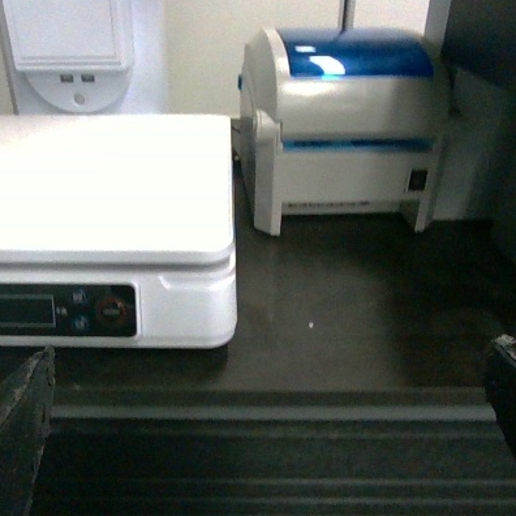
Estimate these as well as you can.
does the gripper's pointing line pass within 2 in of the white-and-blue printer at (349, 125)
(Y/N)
N.

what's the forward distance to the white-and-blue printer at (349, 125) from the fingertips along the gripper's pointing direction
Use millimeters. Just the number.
371

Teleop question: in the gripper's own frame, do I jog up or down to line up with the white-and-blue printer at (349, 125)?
down

